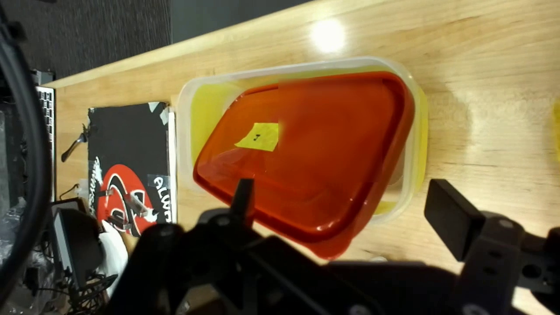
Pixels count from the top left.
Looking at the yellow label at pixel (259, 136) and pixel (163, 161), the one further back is pixel (163, 161).
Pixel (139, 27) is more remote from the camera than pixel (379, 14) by 80in.
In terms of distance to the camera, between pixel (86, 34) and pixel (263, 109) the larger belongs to pixel (86, 34).
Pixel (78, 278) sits 22in from the camera.
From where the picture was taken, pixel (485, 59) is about 9in away.
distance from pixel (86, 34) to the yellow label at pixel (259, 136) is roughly 130in
